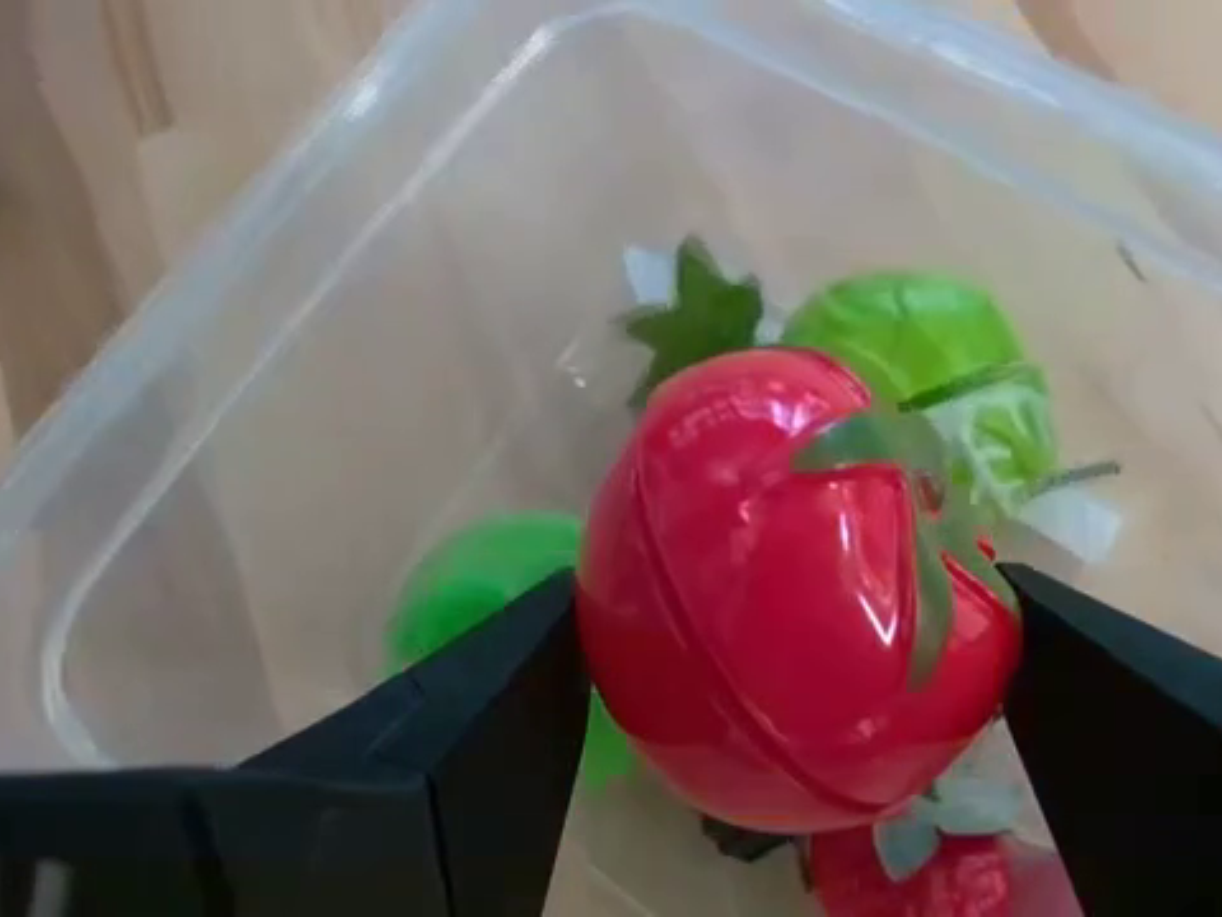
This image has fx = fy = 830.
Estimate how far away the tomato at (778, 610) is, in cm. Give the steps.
True size ≈ 4.7 cm
Opposite edges: (647, 409), (903, 801)
Apparent size = √((903 - 647)² + (801 - 409)²) = 468 px
Distance from the camera = focal length × true size / apparent size = 830 × 4.7 / 468 = 8.3 cm
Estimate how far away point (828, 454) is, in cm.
8.2
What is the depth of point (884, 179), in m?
0.20
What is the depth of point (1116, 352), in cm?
18.2
